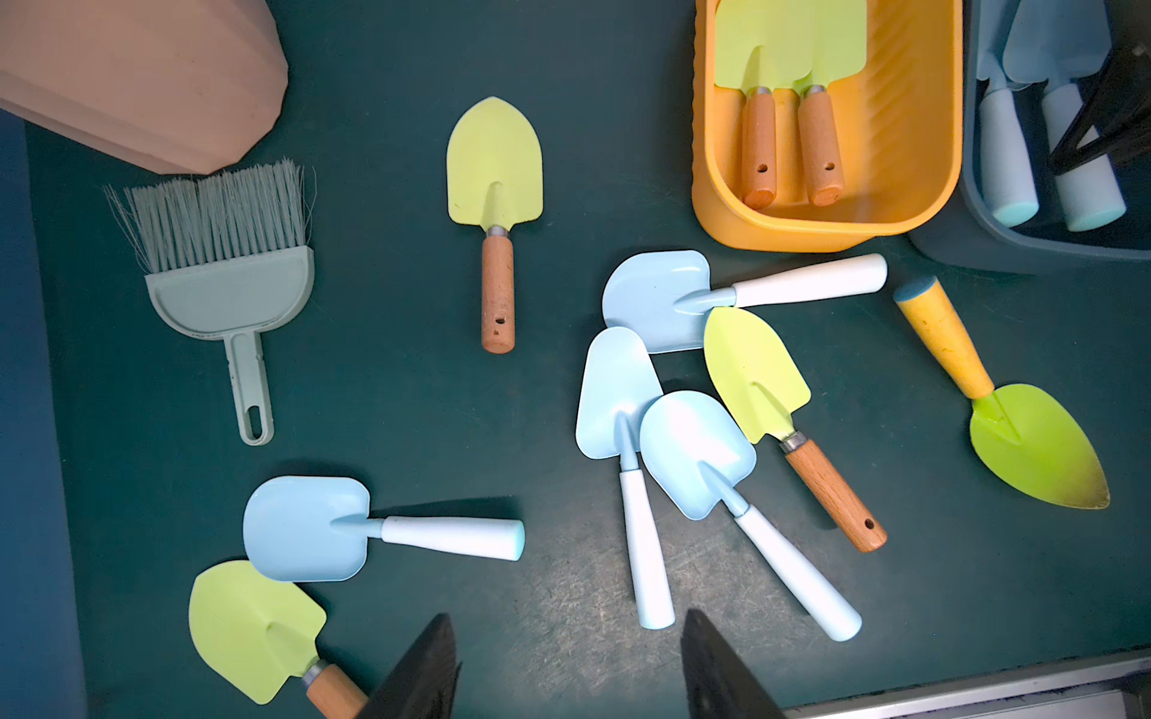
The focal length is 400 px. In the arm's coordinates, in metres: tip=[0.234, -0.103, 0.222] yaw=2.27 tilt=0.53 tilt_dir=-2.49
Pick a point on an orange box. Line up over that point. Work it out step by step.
Orange box: at (897, 106)
Spot straight below the gripper: (562, 468)
Gap right in the image ≈ 0.244 m
Gap up in the image ≈ 0.247 m
Image right, in the arm's axes = (cos(yaw), sin(yaw)) = (cos(2.27), sin(2.27)) = (-0.644, 0.765)
Image up, in the arm's axes = (-sin(yaw), cos(yaw)) = (-0.765, -0.644)
Move = gap right * image right + gap up * image up = 0.244 * (-0.644, 0.765) + 0.247 * (-0.765, -0.644) = (-0.346, 0.028) m
Goal = tip + move = (0.234, -0.103) + (-0.346, 0.028) = (-0.112, -0.075) m
Distance to move = sqrt((-0.346)^2 + 0.028^2) = 0.347 m
Lined up before moving (within 0.02 m)? 0.347 >= 0.02, so no
